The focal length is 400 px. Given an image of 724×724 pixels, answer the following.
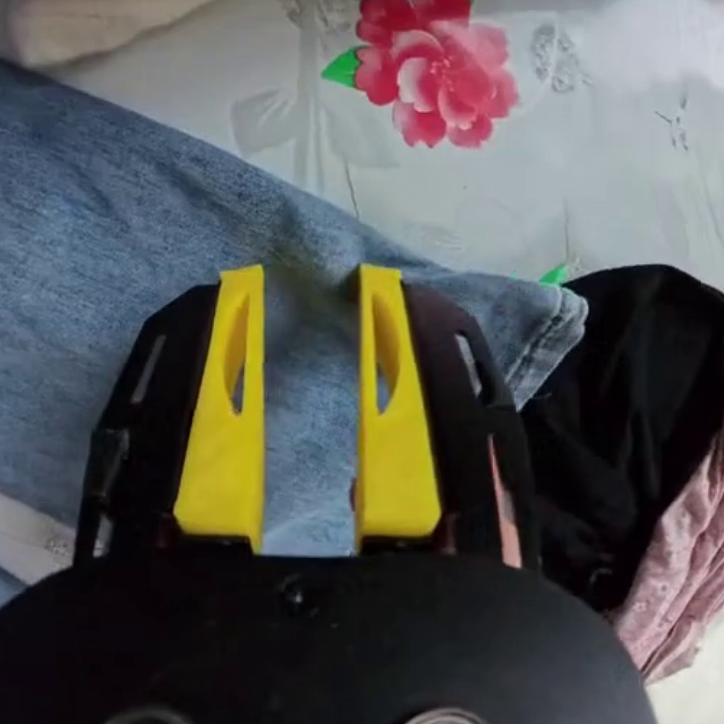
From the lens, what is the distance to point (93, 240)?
0.568ft

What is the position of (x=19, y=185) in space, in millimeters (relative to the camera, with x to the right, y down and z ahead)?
(-180, -87, 149)

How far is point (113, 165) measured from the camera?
0.16m

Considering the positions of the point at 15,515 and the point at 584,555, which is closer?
the point at 15,515

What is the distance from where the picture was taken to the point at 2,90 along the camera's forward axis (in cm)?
12.5

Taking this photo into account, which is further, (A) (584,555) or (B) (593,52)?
(A) (584,555)

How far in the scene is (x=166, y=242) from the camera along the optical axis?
0.603 feet

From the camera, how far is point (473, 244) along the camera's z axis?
22.3 cm

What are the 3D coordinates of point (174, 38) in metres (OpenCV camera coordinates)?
(-0.088, -0.157, 0.141)

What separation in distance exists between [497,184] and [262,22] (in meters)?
0.15

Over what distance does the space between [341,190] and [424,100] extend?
0.07 metres

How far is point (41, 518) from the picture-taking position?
0.807 ft

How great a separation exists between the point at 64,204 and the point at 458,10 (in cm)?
24.0

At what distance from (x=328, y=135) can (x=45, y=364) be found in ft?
0.69

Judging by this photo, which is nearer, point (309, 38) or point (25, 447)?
point (309, 38)

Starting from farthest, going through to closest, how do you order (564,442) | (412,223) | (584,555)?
1. (584,555)
2. (564,442)
3. (412,223)

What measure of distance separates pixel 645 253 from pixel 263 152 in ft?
0.89

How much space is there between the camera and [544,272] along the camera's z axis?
0.24 meters

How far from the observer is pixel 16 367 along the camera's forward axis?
191 millimetres

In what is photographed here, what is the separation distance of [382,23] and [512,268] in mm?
156

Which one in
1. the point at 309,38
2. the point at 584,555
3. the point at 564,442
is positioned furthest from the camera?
the point at 584,555

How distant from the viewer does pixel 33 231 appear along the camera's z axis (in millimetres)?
161

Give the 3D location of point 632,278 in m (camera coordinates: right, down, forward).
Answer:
(0.181, -0.046, 0.238)
